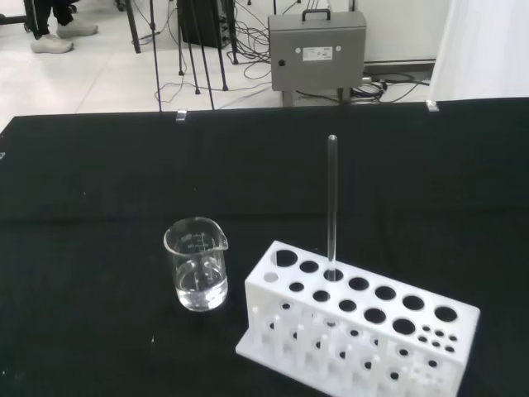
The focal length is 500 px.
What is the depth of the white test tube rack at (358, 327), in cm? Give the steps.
Physical size ~ 22.9 cm
Edge pixels: (246, 299), (463, 371)
Size in pixels = sqrt((463 - 246)**2 + (371 - 299)**2) = 229 px
Distance from the camera = focal length * physical size / size in pixels = 500 * 22.9 / 229 = 50.0 cm
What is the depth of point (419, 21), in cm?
263.9
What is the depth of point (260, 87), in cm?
275.7
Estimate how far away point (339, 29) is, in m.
2.298
